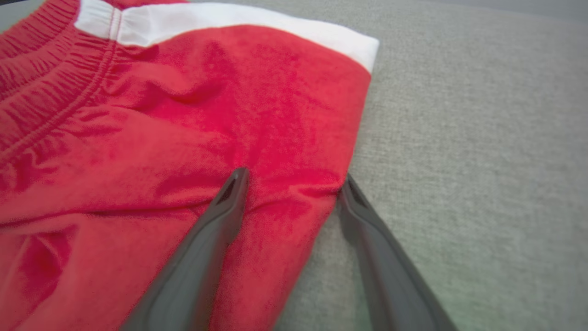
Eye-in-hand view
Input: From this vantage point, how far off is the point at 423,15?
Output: Around 16.8 centimeters.
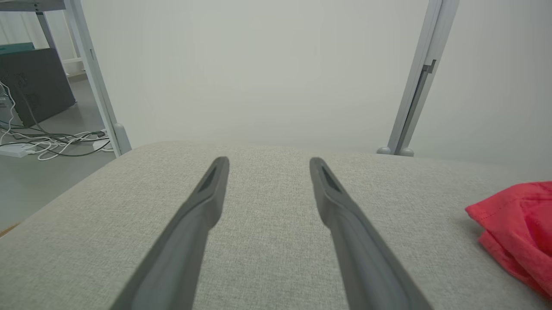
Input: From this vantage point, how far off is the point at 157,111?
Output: Around 75.3 centimeters.
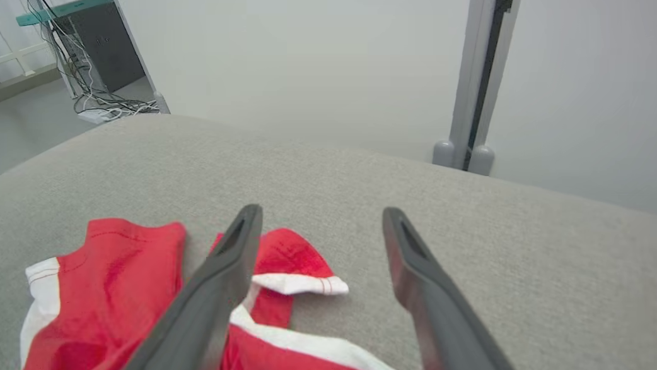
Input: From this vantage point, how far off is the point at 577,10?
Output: Around 41.6 centimeters.
